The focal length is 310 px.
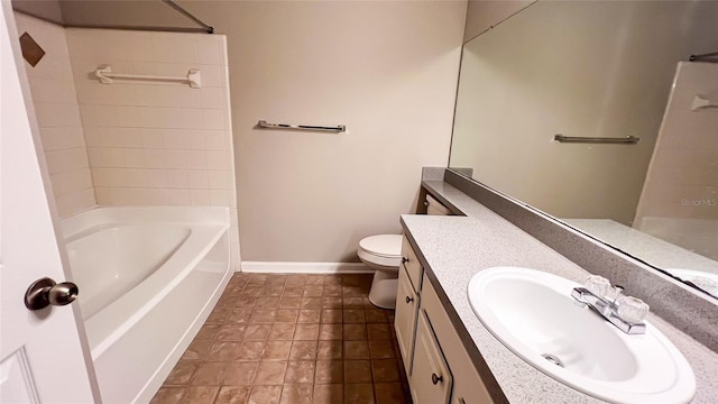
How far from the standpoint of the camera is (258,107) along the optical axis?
7.13ft

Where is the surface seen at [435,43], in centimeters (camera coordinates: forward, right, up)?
(214, 53, 110)

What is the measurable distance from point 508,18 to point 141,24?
2.26 m

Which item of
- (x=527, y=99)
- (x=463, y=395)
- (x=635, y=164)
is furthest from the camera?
(x=527, y=99)

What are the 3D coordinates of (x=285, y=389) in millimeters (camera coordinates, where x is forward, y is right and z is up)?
(1438, -342, -875)

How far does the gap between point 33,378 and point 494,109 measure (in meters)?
2.22

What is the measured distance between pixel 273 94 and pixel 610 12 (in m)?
1.85

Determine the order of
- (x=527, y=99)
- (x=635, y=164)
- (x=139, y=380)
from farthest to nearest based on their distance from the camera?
(x=527, y=99), (x=139, y=380), (x=635, y=164)

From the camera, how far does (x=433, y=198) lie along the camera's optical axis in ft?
7.10

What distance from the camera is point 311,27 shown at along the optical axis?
2.07m

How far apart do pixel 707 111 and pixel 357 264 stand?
2.10 metres

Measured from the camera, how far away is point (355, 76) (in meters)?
2.17

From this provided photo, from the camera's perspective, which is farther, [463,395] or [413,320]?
[413,320]

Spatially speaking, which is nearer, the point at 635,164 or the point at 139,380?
the point at 635,164

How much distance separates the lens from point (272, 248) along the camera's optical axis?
2479mm

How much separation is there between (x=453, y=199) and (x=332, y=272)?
1.19m

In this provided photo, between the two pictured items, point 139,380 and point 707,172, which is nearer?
point 707,172

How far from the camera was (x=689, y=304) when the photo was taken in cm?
73

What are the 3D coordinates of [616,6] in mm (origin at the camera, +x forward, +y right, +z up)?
(1171, 976, 742)

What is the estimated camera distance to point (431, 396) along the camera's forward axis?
3.31 ft

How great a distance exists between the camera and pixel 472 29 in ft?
6.65

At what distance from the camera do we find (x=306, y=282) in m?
2.40

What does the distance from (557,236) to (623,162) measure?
35cm
